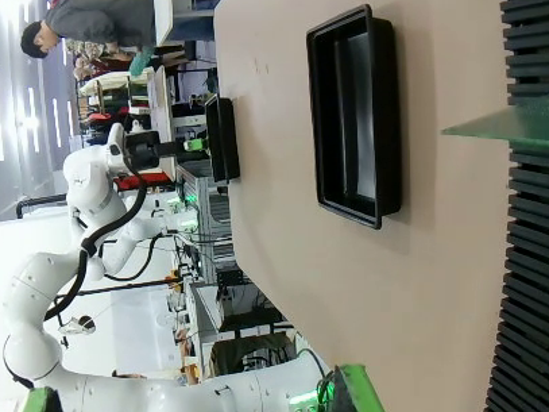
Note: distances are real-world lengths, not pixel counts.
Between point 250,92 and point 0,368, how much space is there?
4191 millimetres

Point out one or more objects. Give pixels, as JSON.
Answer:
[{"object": "thin green circuit board", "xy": [548, 127]}]

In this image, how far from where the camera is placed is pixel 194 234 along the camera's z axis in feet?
8.56

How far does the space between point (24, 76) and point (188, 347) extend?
4.77 m

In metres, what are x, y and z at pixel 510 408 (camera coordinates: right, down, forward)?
(0.153, 0.123, 0.267)

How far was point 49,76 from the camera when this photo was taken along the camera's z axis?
6.71 m

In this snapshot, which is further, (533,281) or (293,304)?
(293,304)

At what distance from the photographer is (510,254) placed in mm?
269

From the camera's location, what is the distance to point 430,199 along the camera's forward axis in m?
0.38

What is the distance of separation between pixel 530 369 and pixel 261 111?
2.075 feet

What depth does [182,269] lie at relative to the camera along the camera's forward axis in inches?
114.94

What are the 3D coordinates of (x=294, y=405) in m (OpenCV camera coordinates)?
(0.050, 0.430, 1.000)

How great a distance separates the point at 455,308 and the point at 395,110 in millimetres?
171

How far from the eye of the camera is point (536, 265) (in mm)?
247

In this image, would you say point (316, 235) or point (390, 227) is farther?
point (316, 235)

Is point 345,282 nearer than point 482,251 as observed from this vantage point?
No

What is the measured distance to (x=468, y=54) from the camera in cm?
31.2

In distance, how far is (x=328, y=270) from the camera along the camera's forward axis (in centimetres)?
60.4
